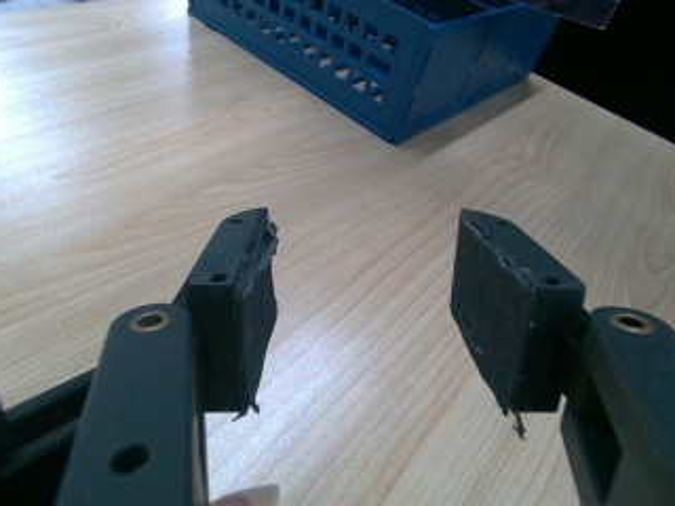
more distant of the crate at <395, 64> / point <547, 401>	The crate at <395, 64>
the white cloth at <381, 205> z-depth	Not visible
